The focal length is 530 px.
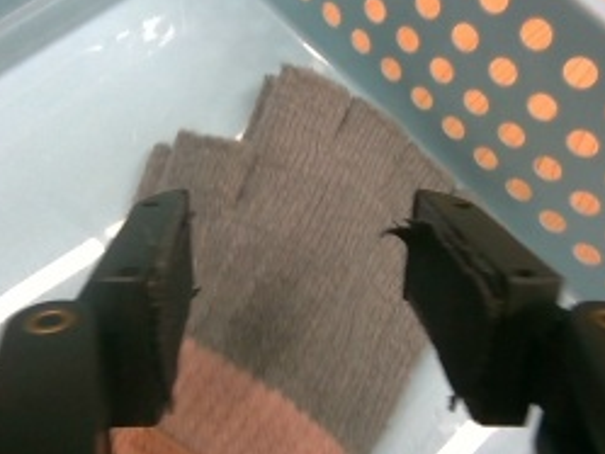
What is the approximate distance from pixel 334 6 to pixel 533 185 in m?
0.094

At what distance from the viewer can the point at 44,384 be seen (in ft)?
0.189

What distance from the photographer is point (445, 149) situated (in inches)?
7.72

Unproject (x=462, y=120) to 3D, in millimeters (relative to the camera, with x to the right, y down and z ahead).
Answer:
(53, -36, 183)

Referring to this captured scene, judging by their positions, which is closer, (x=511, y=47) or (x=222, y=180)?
(x=511, y=47)

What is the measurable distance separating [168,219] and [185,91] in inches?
4.87

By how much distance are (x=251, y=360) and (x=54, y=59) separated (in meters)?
0.137

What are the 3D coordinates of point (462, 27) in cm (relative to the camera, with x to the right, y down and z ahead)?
(4.7, -5.9, 16.2)

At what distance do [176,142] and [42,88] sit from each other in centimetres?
5.6

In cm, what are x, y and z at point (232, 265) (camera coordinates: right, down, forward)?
(-2.4, 1.3, 17.8)

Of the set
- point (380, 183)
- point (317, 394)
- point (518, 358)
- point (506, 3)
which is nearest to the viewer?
point (518, 358)

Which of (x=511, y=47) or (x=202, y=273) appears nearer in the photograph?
(x=511, y=47)

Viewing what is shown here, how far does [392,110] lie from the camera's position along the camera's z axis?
0.203m

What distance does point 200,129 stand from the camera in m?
0.199

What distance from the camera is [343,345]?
0.176 meters

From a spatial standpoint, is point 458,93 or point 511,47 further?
point 458,93

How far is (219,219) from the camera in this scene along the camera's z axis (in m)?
0.182

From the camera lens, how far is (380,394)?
0.574 ft

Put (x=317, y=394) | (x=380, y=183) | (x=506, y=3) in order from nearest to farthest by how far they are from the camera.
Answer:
(x=506, y=3) → (x=317, y=394) → (x=380, y=183)

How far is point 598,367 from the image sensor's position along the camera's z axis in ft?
0.214

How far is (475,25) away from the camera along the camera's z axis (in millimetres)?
159

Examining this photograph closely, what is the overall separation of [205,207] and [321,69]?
0.075m
